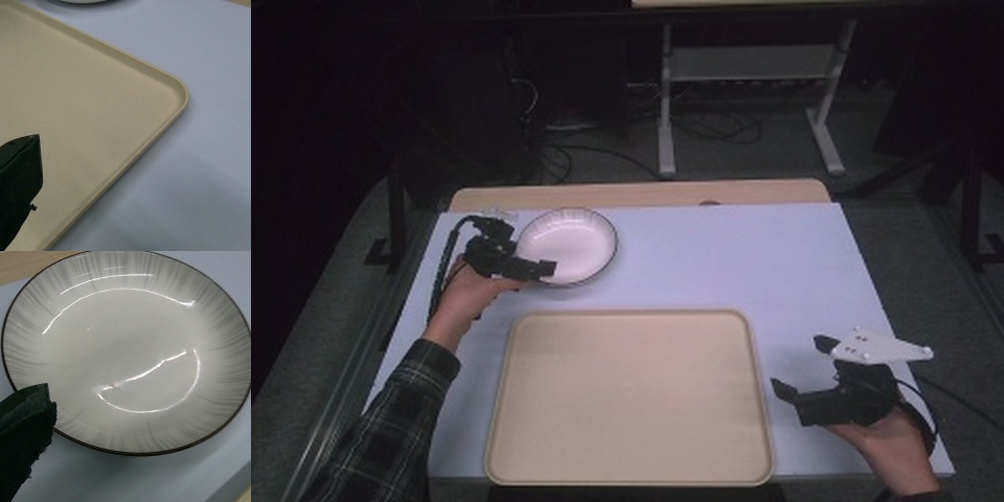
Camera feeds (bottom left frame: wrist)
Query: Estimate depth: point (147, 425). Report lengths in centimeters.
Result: I'd estimate 16.9 cm.
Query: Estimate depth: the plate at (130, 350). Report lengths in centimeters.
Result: I'd estimate 19.6 cm.
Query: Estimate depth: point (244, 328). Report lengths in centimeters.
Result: I'd estimate 17.5 cm.
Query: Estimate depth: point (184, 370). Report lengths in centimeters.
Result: I'd estimate 19.3 cm.
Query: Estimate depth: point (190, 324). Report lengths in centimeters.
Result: I'd estimate 20.7 cm.
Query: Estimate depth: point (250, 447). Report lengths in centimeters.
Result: I'd estimate 16.7 cm.
